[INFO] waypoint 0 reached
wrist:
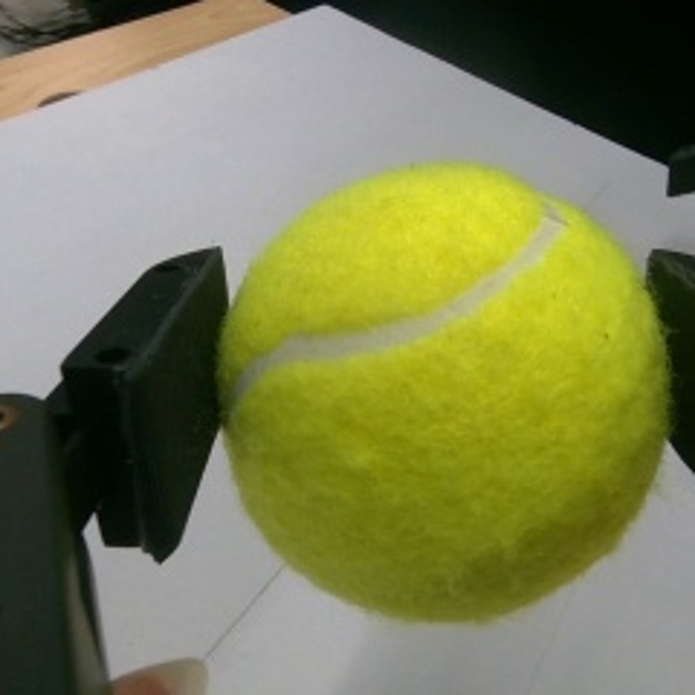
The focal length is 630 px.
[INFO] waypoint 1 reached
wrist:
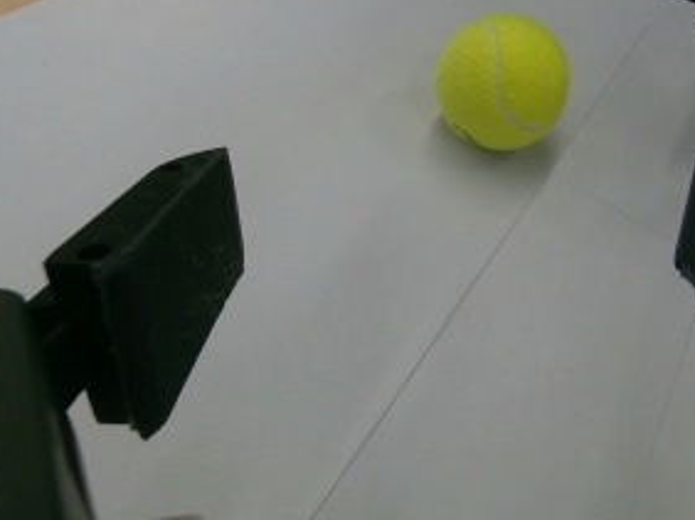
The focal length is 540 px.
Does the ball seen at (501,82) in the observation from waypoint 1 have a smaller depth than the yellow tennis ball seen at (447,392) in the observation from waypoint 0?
No
